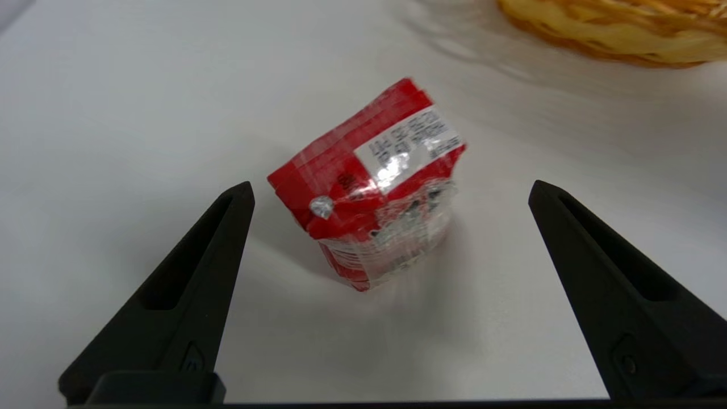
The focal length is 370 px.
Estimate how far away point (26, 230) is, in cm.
19.6
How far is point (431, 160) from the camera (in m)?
0.09
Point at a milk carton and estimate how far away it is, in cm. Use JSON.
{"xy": [372, 187], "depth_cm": 9.2}
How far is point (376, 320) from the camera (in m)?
0.16
